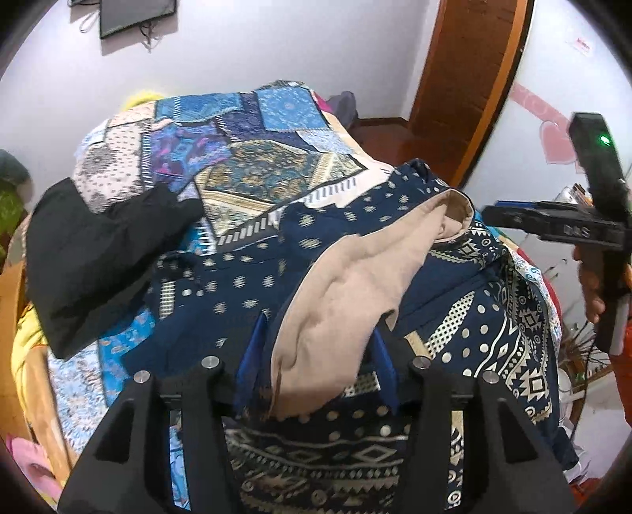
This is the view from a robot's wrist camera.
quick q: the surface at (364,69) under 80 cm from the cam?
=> No
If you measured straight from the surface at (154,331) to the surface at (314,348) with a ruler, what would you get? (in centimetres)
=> 19.6
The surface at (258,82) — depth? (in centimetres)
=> 114.5
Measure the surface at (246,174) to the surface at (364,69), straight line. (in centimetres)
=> 171.3
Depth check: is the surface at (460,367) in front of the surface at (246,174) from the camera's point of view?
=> Yes
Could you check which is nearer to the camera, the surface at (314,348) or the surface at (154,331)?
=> surface at (314,348)
